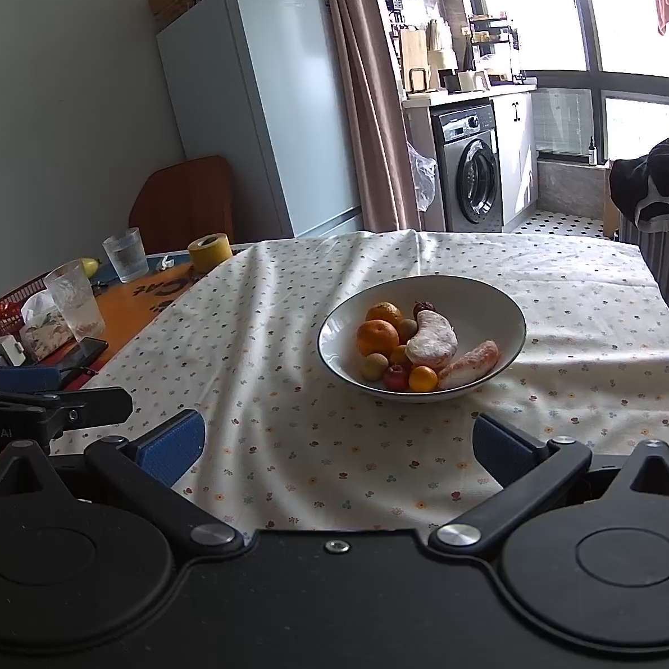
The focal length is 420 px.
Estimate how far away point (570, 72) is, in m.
2.141
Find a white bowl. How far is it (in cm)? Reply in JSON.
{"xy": [479, 311], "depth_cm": 43.8}
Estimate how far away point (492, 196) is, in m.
2.136
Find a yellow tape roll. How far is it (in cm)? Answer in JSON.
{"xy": [210, 250], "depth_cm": 75.3}
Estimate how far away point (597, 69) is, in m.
1.991
